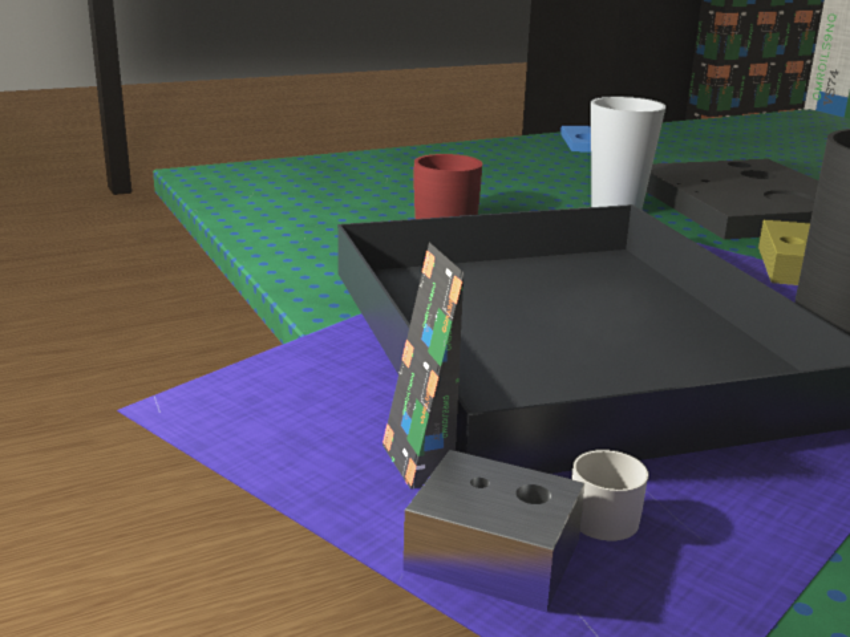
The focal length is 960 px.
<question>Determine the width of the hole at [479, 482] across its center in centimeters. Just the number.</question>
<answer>1</answer>
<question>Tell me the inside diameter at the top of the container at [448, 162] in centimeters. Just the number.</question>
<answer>6</answer>
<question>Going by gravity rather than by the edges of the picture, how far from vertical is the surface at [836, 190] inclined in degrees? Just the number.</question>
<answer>0</answer>
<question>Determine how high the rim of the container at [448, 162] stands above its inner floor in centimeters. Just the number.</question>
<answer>6</answer>
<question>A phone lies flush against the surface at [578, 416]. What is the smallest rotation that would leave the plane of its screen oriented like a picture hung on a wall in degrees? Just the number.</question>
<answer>0</answer>
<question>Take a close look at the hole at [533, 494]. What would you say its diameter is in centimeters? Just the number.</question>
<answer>2</answer>
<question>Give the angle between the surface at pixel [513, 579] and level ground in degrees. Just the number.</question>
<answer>90</answer>
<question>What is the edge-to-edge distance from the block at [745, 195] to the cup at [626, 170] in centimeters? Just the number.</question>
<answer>4</answer>
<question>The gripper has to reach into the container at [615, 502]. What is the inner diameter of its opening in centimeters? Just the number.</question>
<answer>4</answer>
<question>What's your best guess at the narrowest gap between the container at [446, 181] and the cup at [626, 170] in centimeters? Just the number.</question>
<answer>13</answer>
